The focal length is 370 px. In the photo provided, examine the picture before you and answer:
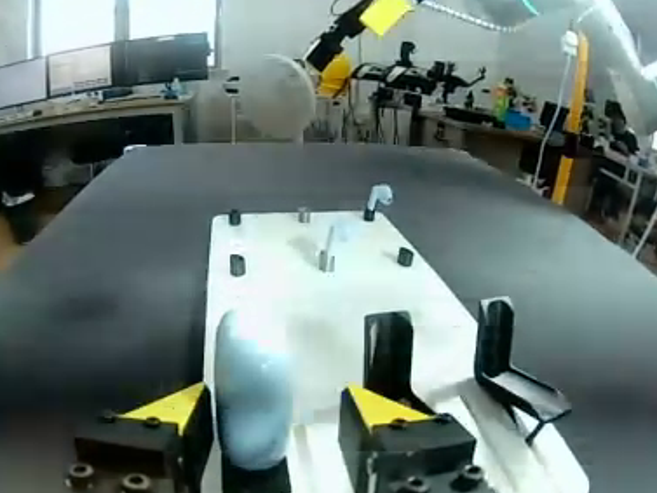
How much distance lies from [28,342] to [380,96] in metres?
2.239

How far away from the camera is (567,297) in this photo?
25.5cm

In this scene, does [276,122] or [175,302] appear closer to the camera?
[175,302]

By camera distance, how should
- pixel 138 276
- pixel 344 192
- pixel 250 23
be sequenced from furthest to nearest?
pixel 250 23 → pixel 344 192 → pixel 138 276

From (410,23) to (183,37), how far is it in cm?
168.2

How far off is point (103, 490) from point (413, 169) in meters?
0.558

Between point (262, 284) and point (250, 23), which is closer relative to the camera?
point (262, 284)

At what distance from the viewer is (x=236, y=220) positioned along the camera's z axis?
301mm

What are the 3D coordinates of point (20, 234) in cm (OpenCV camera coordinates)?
(-174.9, -7.7, 155.3)

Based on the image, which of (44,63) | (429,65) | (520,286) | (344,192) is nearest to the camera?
(520,286)

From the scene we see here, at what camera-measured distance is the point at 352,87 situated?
7.955 ft

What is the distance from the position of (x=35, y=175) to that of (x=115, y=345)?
295.1 cm

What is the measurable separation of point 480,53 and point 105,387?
3.282m

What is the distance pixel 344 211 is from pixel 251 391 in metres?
0.287

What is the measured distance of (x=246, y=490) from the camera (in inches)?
3.47

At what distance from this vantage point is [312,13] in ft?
7.594

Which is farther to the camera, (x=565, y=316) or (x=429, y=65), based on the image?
(x=429, y=65)

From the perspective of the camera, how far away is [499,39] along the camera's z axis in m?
2.544

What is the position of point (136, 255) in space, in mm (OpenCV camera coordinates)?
(-148, 7, 258)

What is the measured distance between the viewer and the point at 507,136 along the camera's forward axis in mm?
1544

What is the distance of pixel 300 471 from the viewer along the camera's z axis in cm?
11.7

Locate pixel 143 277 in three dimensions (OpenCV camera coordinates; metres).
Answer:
(-0.128, 0.022, 0.232)

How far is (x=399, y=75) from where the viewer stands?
1699mm
